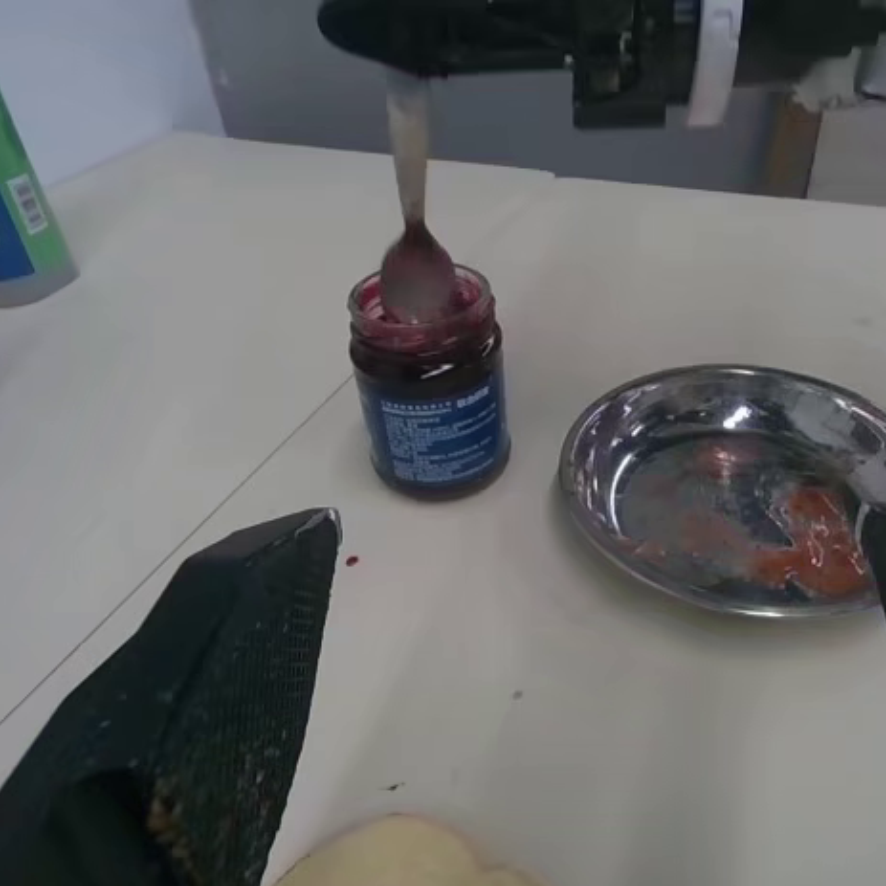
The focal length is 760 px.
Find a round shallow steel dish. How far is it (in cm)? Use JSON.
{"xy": [689, 464], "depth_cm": 31.0}
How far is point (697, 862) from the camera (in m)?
0.19
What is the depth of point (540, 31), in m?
0.21
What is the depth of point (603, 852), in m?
0.20
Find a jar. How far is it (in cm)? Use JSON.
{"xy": [431, 387], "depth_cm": 27.4}
